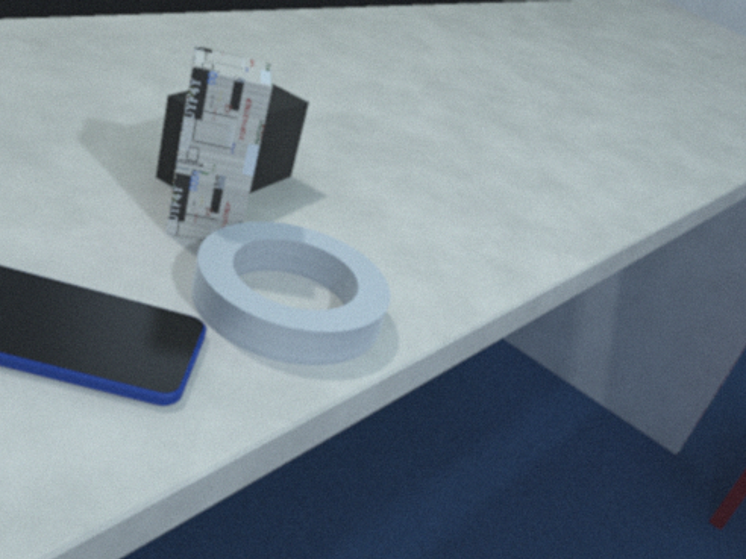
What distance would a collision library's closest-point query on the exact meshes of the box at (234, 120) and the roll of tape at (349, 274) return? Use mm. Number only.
8
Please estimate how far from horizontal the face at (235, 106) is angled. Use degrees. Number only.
90
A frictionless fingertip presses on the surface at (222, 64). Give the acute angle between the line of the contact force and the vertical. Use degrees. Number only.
0
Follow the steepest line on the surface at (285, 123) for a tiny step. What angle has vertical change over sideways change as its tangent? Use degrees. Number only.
90
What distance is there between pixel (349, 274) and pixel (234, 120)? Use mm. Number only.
114
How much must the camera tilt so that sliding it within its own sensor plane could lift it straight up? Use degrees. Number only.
30
